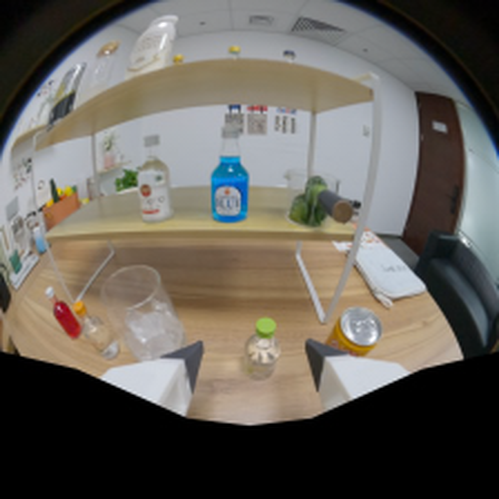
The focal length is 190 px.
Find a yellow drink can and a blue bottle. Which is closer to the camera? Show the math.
Yellow drink can: at (357, 330), depth ≈ 15.7 cm
Blue bottle: at (230, 183), depth ≈ 18.0 cm
Depths: 15.7 < 18.0
Answer: yellow drink can
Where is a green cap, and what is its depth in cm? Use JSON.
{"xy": [266, 326], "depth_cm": 16.0}
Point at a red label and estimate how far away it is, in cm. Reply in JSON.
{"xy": [154, 190], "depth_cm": 17.9}
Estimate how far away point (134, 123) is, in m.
1.368
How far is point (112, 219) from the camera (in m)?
0.216
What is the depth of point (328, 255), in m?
0.457
